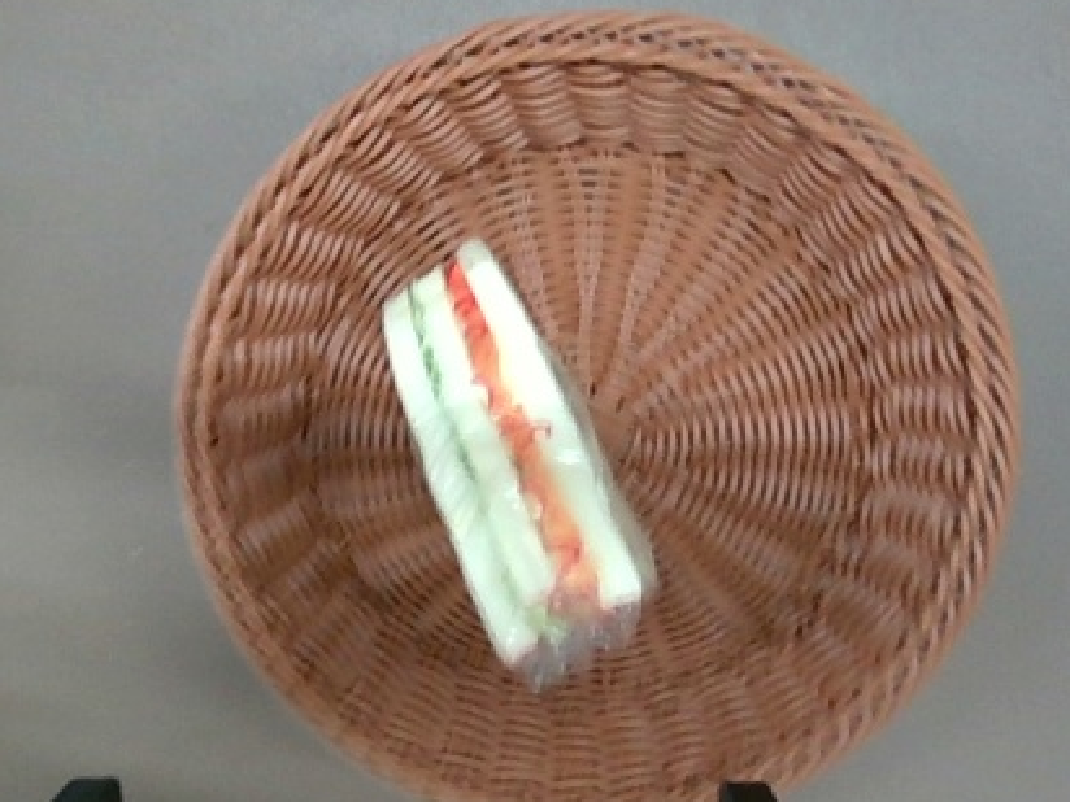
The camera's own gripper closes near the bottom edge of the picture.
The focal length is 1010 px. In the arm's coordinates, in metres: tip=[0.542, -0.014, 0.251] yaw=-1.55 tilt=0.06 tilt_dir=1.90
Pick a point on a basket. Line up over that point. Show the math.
Basket: pixel (806, 616)
Where the gripper would land: (486, 565)
Error right in the picture: about 0.119 m
Error up in the picture: about -0.049 m
Picture right, in the arm's axes = (cos(yaw), sin(yaw)) = (cos(-1.55), sin(-1.55)) = (0.021, -1.000)
Picture up, in the arm's axes = (-sin(yaw), cos(yaw)) = (1.000, 0.021)
Move = error right * picture right + error up * picture up = 0.119 * (0.021, -1.000) + (-0.049) * (1.000, 0.021) = (-0.047, -0.120) m
Target = tip + move = (0.542, -0.014) + (-0.047, -0.120) = (0.495, -0.134) m
Distance to move = sqrt((-0.047)^2 + (-0.120)^2) = 0.129 m
Lined up already (within 0.02 m)? 0.129 >= 0.02, so no
